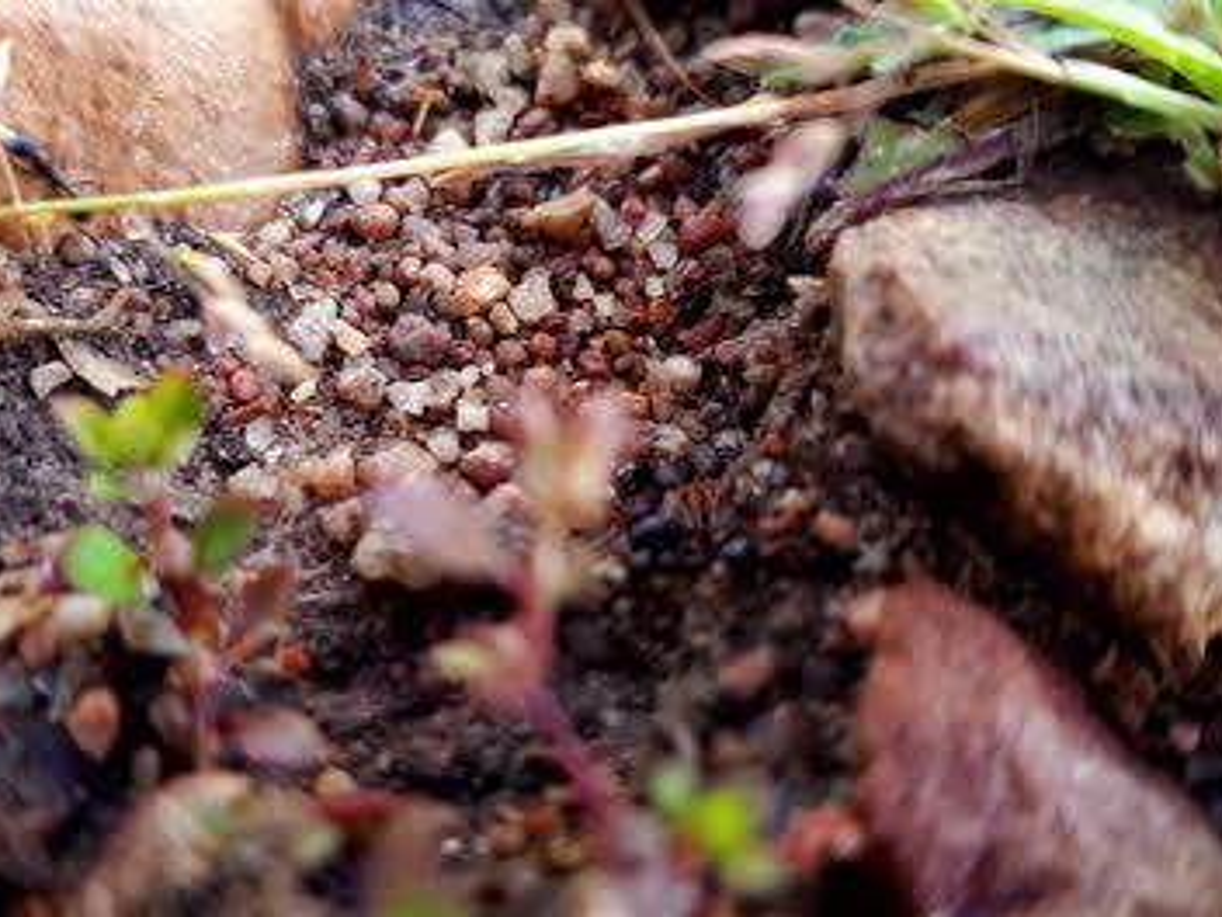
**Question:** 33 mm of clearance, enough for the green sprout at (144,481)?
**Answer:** Yes

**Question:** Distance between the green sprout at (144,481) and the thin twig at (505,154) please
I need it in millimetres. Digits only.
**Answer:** 56

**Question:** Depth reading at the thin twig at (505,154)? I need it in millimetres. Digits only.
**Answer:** 280

